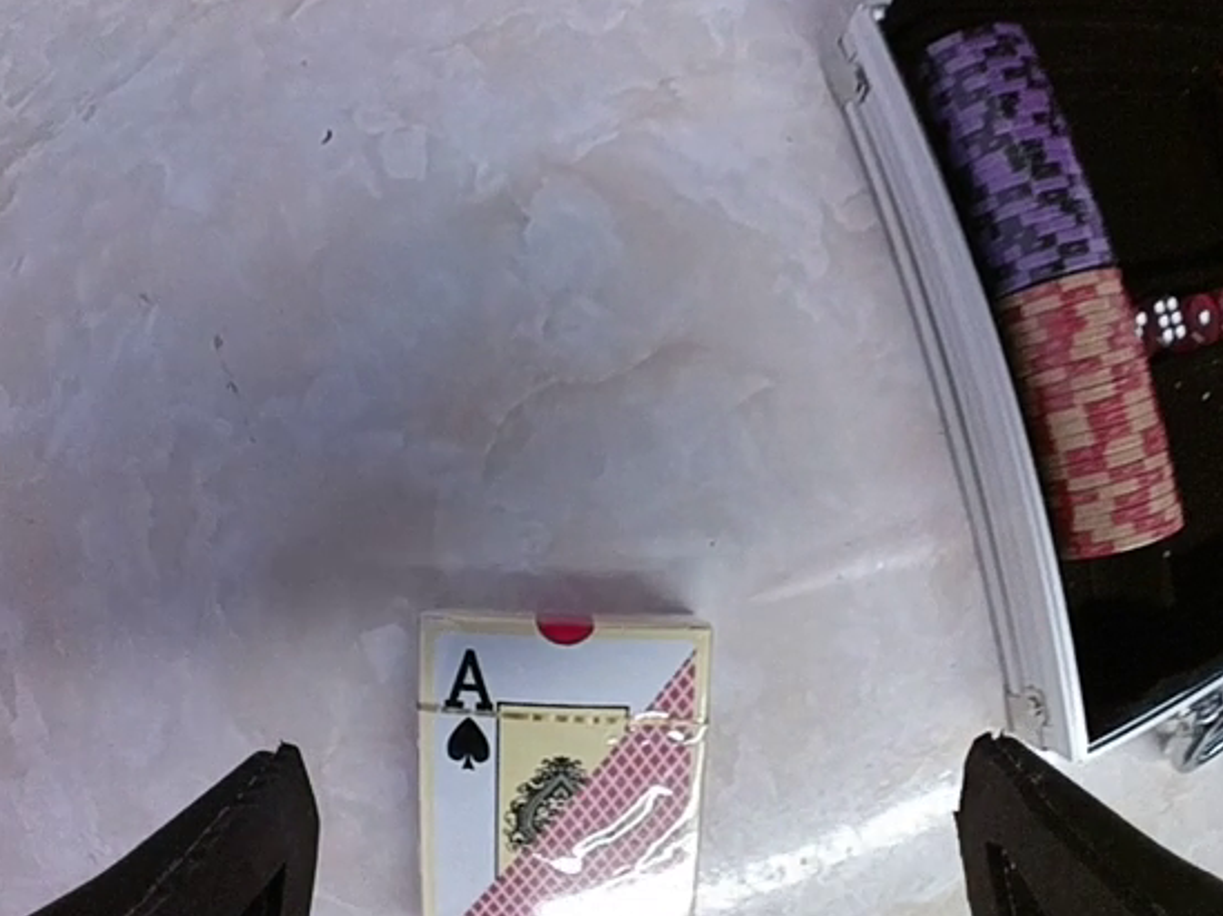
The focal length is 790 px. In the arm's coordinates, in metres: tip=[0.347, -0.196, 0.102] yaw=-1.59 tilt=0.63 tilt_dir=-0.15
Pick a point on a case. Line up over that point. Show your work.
Case: at (1188, 640)
Spot straight below the gripper: (600, 697)
Gap right in the picture ≈ 0.161 m
Gap up in the picture ≈ -0.003 m
Picture right, in the arm's axes = (cos(yaw), sin(yaw)) = (cos(-1.59), sin(-1.59)) = (-0.019, -1.000)
Picture up, in the arm's axes = (-sin(yaw), cos(yaw)) = (1.000, -0.019)
Move = gap right × picture right + gap up × picture up = 0.161 × (-0.019, -1.000) + (-0.003) × (1.000, -0.019) = (-0.006, -0.161) m
Goal = tip + move = (0.347, -0.196) + (-0.006, -0.161) = (0.341, -0.357) m
Length of the move = √((-0.006)² + (-0.161)²) = 0.161 m
Lined up to begin with (within 0.02 m)? 0.161 ≥ 0.02, so no
